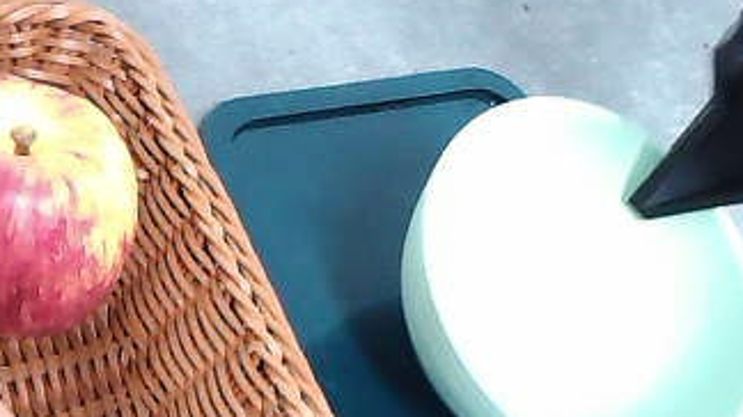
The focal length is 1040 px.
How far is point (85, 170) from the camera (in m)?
0.301
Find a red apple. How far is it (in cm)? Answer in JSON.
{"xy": [14, 172], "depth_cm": 29.0}
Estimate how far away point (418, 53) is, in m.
0.489
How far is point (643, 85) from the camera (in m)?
0.532
